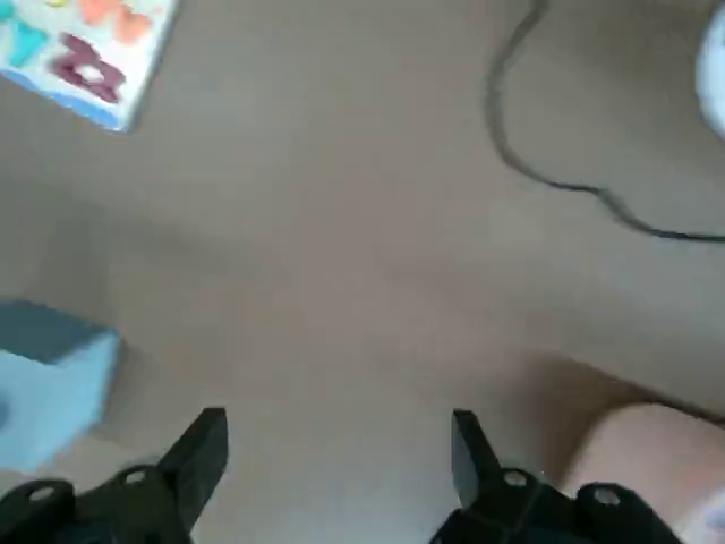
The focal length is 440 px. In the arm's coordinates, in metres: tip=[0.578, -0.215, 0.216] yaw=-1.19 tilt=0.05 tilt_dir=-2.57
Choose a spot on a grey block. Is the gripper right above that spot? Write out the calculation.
Grey block: pixel (44, 380)
Going straight down, the gripper lands at: (356, 294)
Offset right in the picture ≈ -0.222 m
Offset up in the picture ≈ -0.046 m
Picture right, in the arm's axes = (cos(yaw), sin(yaw)) = (cos(-1.19), sin(-1.19)) = (0.372, -0.928)
Picture up, in the arm's axes = (-sin(yaw), cos(yaw)) = (0.928, 0.372)
Move = offset right × picture right + offset up × picture up = -0.222 × (0.372, -0.928) + (-0.046) × (0.928, 0.372) = (-0.125, 0.189) m
New position = tip + move = (0.578, -0.215) + (-0.125, 0.189) = (0.453, -0.026) m
Distance to move = √((-0.125)² + 0.189²) = 0.227 m
Lined up (within 0.02 m)? 0.227 ≥ 0.02, so no
